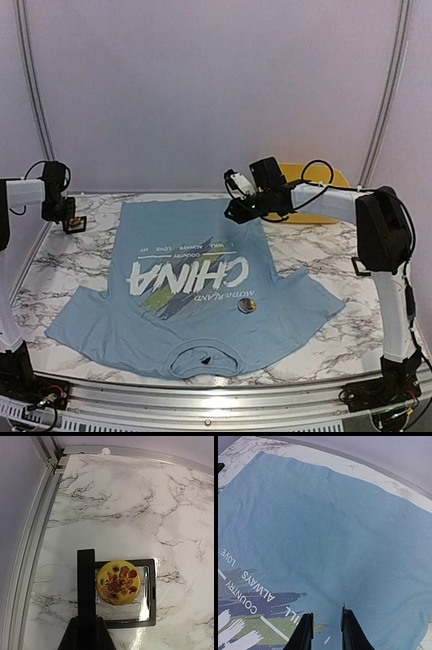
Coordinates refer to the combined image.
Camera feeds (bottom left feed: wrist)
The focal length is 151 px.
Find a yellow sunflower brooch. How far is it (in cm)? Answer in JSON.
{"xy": [118, 582], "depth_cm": 14.0}
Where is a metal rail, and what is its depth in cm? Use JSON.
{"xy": [29, 569], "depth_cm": 18.2}
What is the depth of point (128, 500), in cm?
17.3
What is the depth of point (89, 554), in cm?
8.4
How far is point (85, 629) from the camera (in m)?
0.074
